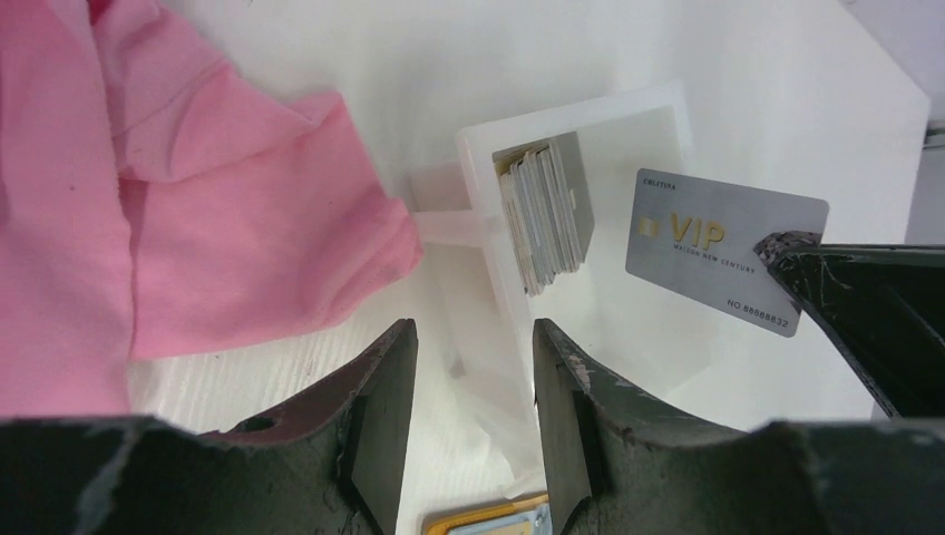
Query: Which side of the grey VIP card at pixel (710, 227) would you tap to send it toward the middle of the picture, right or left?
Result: right
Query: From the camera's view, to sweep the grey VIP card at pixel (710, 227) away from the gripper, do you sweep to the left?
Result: no
